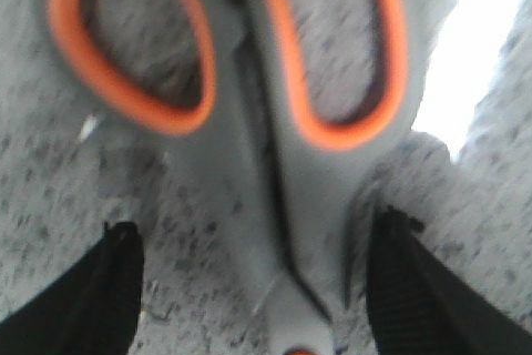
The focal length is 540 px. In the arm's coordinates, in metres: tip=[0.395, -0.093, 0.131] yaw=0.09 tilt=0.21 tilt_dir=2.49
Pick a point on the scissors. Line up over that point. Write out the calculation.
Scissors: pixel (282, 209)
Going straight down, the gripper lands at: (260, 254)
Error right in the image ≈ 0.004 m
Error up in the image ≈ 0.011 m
Image right, in the arm's axes = (cos(yaw), sin(yaw)) = (cos(0.09), sin(0.09)) = (0.996, 0.090)
Image up, in the arm's axes = (-sin(yaw), cos(yaw)) = (-0.090, 0.996)
Move = error right * image right + error up * image up = 0.004 * (0.996, 0.090) + 0.011 * (-0.090, 0.996) = (0.003, 0.011) m
New position = tip + move = (0.395, -0.093) + (0.003, 0.011) = (0.398, -0.082) m
Length of the move = sqrt(0.003^2 + 0.011^2) = 0.011 m
Lined up before moving (within 0.02 m)? 0.011 < 0.02, so yes
